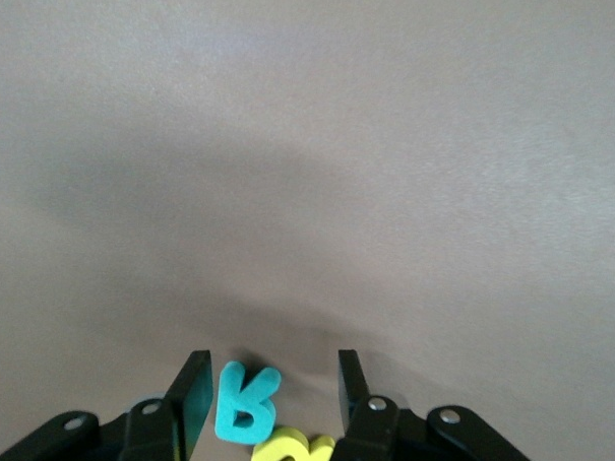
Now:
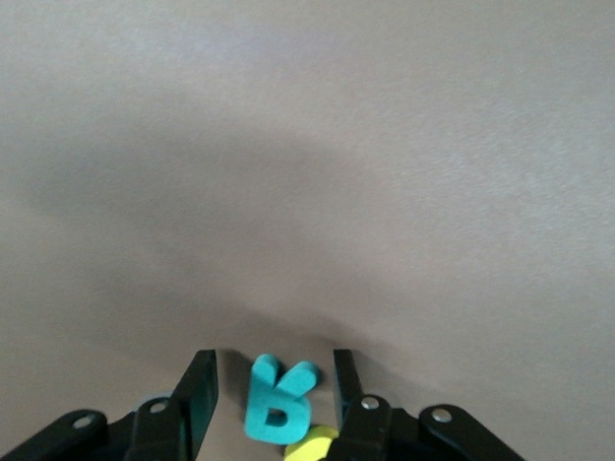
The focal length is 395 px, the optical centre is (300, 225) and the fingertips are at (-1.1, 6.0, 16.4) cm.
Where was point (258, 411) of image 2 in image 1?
[227, 414]
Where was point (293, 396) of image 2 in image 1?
[258, 399]
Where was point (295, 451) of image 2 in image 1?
[261, 450]
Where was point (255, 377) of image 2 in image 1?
[223, 382]
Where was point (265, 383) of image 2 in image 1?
[233, 387]
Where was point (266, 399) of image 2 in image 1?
[234, 402]
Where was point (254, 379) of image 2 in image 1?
[222, 384]
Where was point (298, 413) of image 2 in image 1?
[263, 415]
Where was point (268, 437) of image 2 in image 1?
[236, 437]
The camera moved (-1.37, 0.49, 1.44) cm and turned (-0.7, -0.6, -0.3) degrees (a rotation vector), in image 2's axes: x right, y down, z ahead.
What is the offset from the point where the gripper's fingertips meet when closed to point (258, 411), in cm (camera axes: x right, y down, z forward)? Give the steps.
In image 1: (227, 414)
Lens distortion: small
Without the rotation = (227, 414) rotated by (0.7, 0.6, 0.3) degrees = (231, 407)
Shift in x = 231 - 258 = -27 px
Pixels from centre = 231 - 300 = -69 px
Depth = (focal length * move right - pixels from centre * move ahead) / shift = (395 * (-1.37) - (-69) * 1.44) / (-27) = (-541.15 - (-99.36)) / (-27) = -441.79 / (-27) = 16.4 cm
Right of the camera = (x - centre x) * depth / focal length = (258 - 300) * 16.4 / 395 = -1.7 cm
Down from the camera = (y - centre y) * depth / focal length = (411 - 225) * 16.4 / 395 = 7.7 cm
Offset = (right, down, depth) - fingertips = (-1.7, 7.7, 16.4) - (-1.1, 6.0, 16.4) = (-0.6, 1.7, 0.0) cm
If I closed now, would that point be between the fingertips? no
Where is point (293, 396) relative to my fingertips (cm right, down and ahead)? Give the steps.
In image 1: (258, 399)
Lens distortion: small
Without the rotation = (258, 399) rotated by (0.7, 0.6, 0.3) degrees = (261, 393)
Shift in x = 261 - 293 = -32 px
Pixels from centre = 261 - 300 = -39 px
Depth = (focal length * move right - pixels from centre * move ahead) / shift = (395 * (-1.37) - (-39) * 1.44) / (-32) = (-541.15 - (-56.16)) / (-32) = -484.99 / (-32) = 15.2 cm
Right of the camera = (x - centre x) * depth / focal length = (293 - 300) * 15.2 / 395 = -0.3 cm
Down from the camera = (y - centre y) * depth / focal length = (396 - 225) * 15.2 / 395 = 6.6 cm
Offset = (right, down, depth) - fingertips = (-0.3, 6.6, 15.2) - (-1.1, 6.0, 16.4) = (0.8, 0.6, -1.2) cm
If I closed now, would that point be between the fingertips? yes
